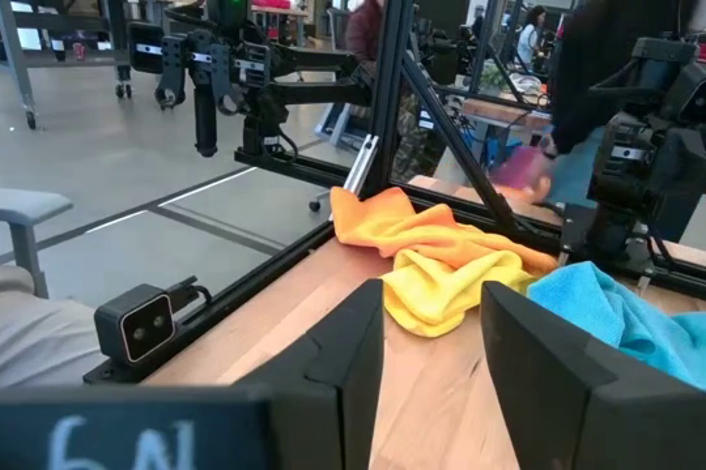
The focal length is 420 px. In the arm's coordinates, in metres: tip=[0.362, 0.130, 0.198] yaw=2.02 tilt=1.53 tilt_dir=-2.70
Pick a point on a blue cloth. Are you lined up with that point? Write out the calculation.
Blue cloth: pixel (685, 344)
Spot straight below the gripper: below the picture
Offset right in the picture ~ 0.309 m
Offset up in the picture ~ 0.250 m
Picture right, in the arm's axes = (cos(yaw), sin(yaw)) = (cos(2.02), sin(2.02)) = (-0.434, 0.901)
Picture up, in the arm's axes = (-sin(yaw), cos(yaw)) = (-0.901, -0.434)
Move = offset right * picture right + offset up * picture up = 0.309 * (-0.434, 0.901) + 0.250 * (-0.901, -0.434) = (-0.359, 0.170) m
Goal = tip + move = (0.362, 0.130) + (-0.359, 0.170) = (0.003, 0.300) m
Length of the move = sqrt((-0.359)**2 + 0.170**2) = 0.397 m
Lined up (within 0.02 m)? 0.397 >= 0.02, so no
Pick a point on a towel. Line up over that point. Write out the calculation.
Towel: pixel (432, 291)
Spot straight below the gripper: below the picture
Offset right in the picture ~ 0.051 m
Offset up in the picture ~ 0.286 m
Picture right, in the arm's axes = (cos(yaw), sin(yaw)) = (cos(2.02), sin(2.02)) = (-0.434, 0.901)
Picture up, in the arm's axes = (-sin(yaw), cos(yaw)) = (-0.901, -0.434)
Move = offset right * picture right + offset up * picture up = 0.051 * (-0.434, 0.901) + 0.286 * (-0.901, -0.434) = (-0.280, -0.078) m
Goal = tip + move = (0.362, 0.130) + (-0.280, -0.078) = (0.082, 0.052) m
Length of the move = sqrt((-0.280)**2 + (-0.078)**2) = 0.291 m
Already lined up (within 0.02 m)? 0.291 >= 0.02, so no
